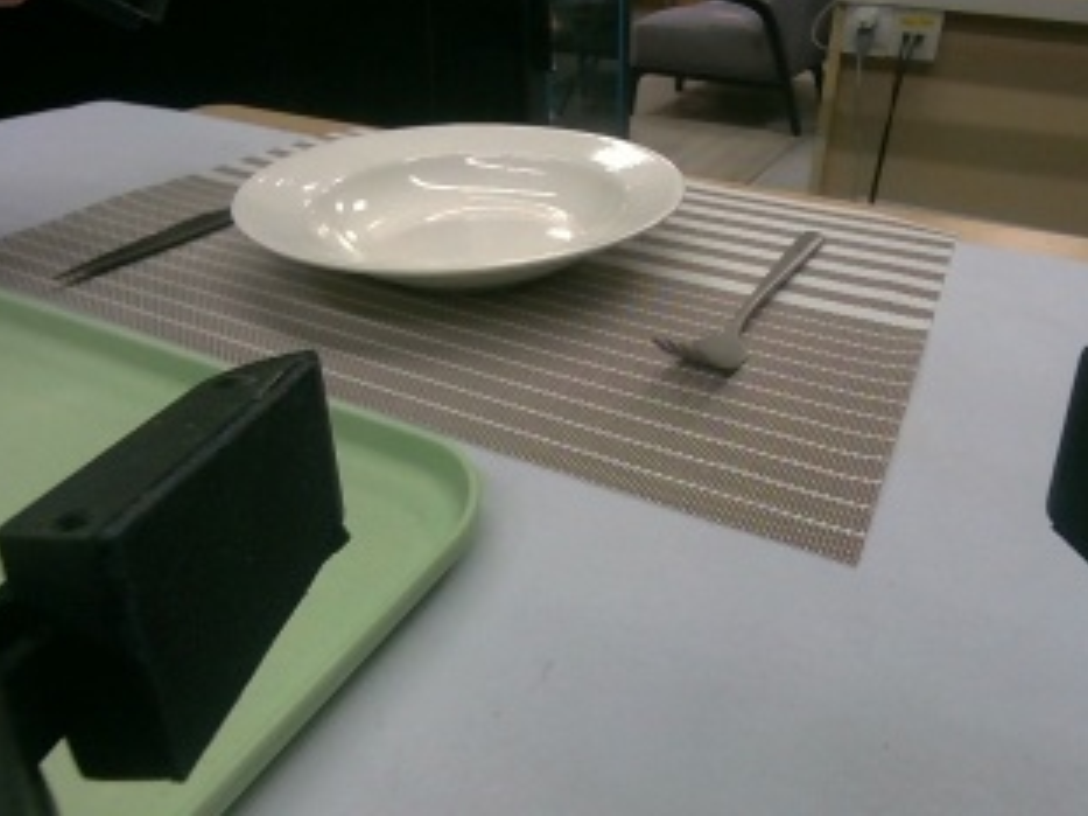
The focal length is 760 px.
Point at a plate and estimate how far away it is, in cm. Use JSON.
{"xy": [453, 204], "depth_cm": 42.3}
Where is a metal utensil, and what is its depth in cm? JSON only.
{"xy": [211, 222], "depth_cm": 41.5}
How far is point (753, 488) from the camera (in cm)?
24.1
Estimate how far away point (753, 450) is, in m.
0.258
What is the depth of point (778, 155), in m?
3.034
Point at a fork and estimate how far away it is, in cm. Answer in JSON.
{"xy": [718, 351], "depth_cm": 30.7}
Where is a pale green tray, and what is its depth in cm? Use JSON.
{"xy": [29, 383], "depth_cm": 27.5}
